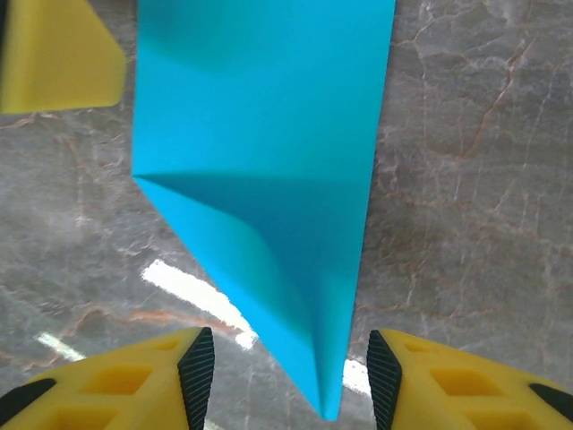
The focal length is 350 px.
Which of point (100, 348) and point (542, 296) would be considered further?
point (100, 348)

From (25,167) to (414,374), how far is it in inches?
7.26

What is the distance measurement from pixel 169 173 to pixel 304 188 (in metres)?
0.056

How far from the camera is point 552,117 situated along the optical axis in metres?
0.112

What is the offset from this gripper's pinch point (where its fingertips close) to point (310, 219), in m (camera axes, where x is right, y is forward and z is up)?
(0.007, 0.038, 0.033)

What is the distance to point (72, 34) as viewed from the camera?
80mm

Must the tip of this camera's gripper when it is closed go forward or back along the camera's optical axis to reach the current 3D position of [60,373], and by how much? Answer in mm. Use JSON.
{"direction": "back", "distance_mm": 28}

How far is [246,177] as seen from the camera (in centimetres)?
13.5

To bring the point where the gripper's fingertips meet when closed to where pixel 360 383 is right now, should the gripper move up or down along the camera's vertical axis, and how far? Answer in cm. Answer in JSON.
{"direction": "down", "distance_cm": 3.2}

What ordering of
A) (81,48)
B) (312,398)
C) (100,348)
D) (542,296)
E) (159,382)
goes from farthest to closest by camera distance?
(100,348)
(312,398)
(542,296)
(81,48)
(159,382)

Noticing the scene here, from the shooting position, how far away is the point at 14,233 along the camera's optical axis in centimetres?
16.9

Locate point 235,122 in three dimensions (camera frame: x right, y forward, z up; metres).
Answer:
(-0.021, 0.134, 0.034)

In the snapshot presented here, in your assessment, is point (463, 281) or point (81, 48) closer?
point (81, 48)

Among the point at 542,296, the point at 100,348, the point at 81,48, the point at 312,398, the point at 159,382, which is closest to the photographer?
the point at 159,382

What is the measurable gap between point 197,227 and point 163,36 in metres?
0.077

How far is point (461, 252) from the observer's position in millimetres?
123

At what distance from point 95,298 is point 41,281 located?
3.1 cm

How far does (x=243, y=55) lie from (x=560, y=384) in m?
0.162

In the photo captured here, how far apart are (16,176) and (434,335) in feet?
0.646

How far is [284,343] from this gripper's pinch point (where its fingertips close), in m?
0.050

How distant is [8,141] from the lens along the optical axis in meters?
0.164

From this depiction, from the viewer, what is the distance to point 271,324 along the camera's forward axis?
5.53 inches

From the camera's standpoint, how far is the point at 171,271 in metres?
0.151

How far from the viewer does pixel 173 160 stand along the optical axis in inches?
5.57

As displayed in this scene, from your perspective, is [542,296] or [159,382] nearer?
[159,382]

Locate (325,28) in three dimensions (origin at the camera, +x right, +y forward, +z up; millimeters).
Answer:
(12, 123, 65)

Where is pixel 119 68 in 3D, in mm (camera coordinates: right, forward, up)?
(-49, 100, 41)
